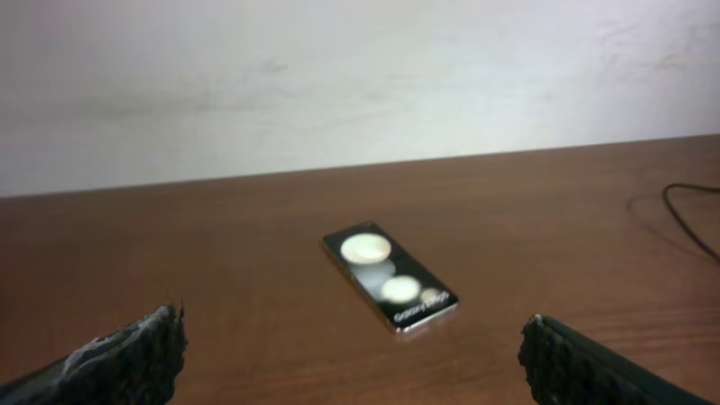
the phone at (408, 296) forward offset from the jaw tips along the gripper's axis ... 208 mm
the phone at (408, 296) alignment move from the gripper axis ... right: 47 mm / down: 164 mm
